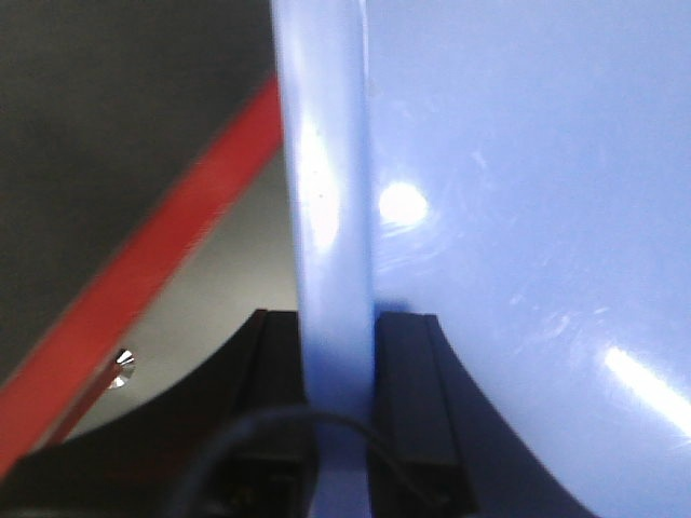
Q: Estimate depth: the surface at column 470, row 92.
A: 14.4 cm
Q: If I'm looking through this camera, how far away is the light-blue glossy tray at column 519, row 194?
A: 15.0 cm
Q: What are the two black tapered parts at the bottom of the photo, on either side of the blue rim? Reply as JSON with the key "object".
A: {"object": "gripper fingers"}
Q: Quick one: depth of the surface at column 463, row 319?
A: 15.5 cm
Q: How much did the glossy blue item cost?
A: Can't tell from the photo
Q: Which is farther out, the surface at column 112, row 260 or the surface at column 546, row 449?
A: The surface at column 112, row 260
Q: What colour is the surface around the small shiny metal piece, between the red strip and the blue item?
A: Grey
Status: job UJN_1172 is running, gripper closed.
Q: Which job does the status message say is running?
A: UJN_1172
